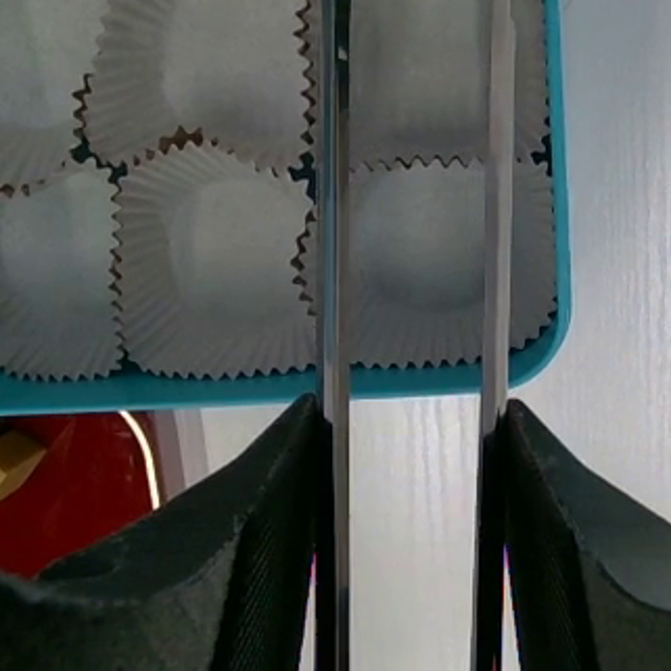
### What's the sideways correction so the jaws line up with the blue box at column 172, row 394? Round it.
Estimate: 7 cm to the left.

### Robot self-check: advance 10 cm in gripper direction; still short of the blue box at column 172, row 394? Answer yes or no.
no

